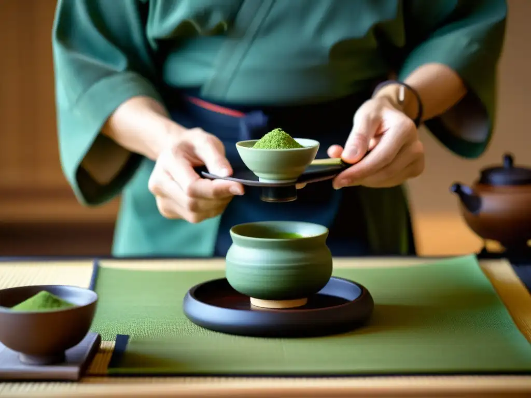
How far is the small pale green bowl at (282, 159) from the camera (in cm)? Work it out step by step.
Opposite edges: (236, 149), (319, 147)
True span ≈ 10.9 cm
Apparent span = √((319 − 236)² + (149 − 147)²) = 83 px
Focal length ≈ 730 px
Depth = focal length × true span ÷ apparent span = 730 × 10.9 ÷ 83 = 95.9 cm
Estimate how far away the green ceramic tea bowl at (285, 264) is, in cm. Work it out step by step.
Opposite edges: (225, 264), (332, 264)
True span ≈ 14.1 cm
Apparent span = 332 − 225 = 107 px
Depth = focal length × true span ÷ apparent span = 730 × 14.1 ÷ 107 = 96.2 cm
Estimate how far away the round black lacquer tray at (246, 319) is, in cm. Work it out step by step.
Opposite edges: (183, 308), (374, 306)
True span ≈ 24.2 cm
Apparent span = √((374 − 183)² + (308 − 306)²) = 191 px
Depth = focal length × true span ÷ apparent span = 730 × 24.2 ÷ 191 = 92.5 cm
